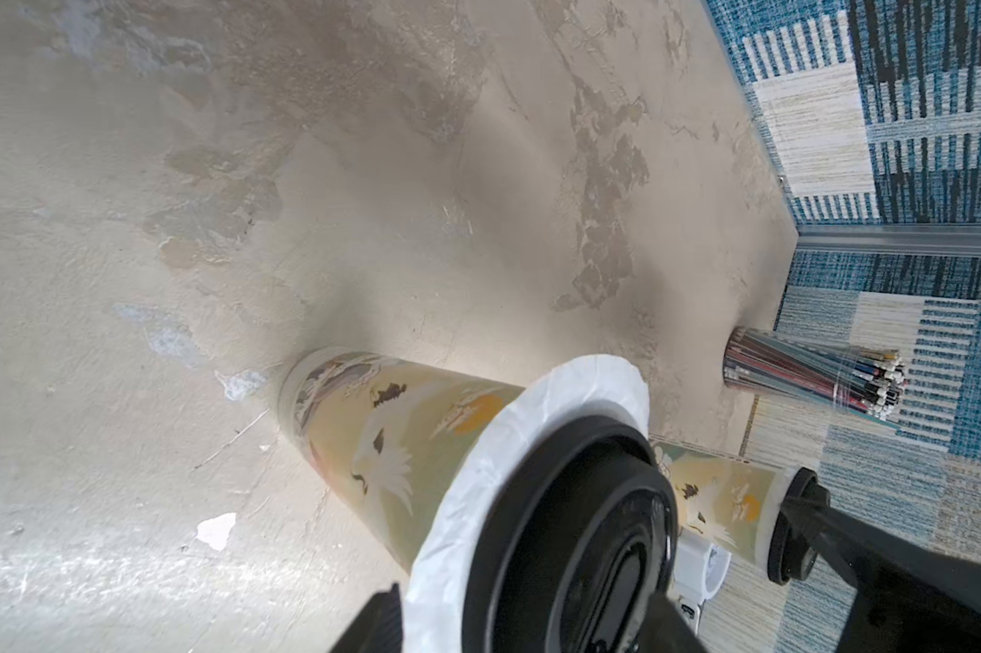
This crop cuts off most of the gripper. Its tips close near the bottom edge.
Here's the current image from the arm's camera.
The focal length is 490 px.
From the fingertips, the distance to the black lid at (573, 555) comes to 3 cm.
The left/right gap between the gripper fingers and the tall printed paper cup at (383, 421) measures 5 cm left.
Depth-wise, along the approach, the tall printed paper cup at (383, 421) lies in front of the fingers by 8 cm.
